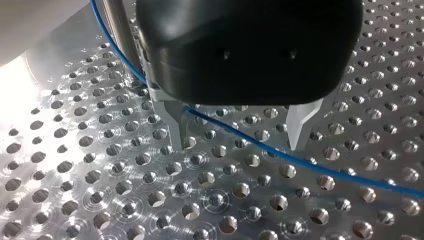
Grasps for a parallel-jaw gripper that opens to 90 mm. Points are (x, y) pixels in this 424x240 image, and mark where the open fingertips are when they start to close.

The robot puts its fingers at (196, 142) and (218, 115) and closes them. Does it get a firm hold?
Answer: Yes

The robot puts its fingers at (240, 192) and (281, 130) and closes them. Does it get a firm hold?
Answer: No

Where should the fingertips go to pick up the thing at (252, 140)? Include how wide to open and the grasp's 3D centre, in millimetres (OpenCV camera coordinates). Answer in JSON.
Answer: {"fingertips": [[226, 168], [250, 112]], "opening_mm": 44, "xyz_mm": [14, 5, 180]}

